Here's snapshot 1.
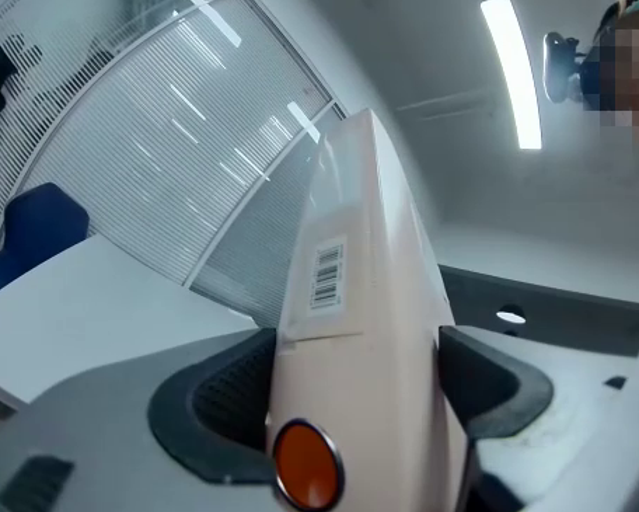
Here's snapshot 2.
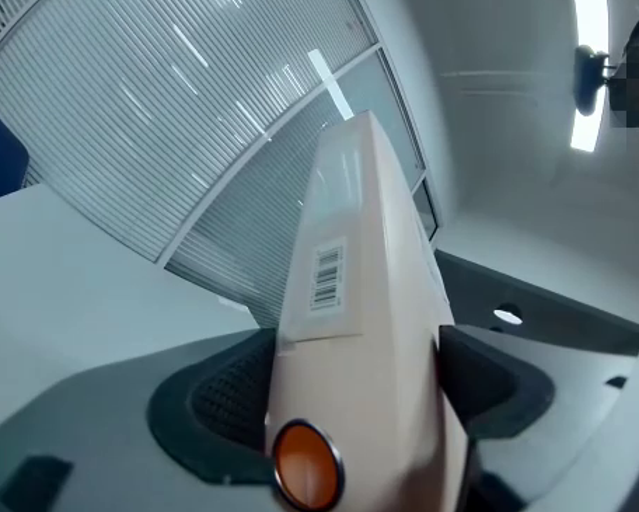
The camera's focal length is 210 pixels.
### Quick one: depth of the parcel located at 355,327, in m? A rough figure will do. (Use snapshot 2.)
0.1

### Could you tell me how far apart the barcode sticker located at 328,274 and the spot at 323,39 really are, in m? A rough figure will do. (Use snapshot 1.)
1.9

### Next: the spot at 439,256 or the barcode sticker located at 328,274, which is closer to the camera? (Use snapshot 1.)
barcode sticker located at 328,274

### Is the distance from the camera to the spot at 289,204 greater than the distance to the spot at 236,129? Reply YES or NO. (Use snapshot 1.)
YES

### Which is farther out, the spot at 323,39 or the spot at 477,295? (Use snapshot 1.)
spot at 477,295

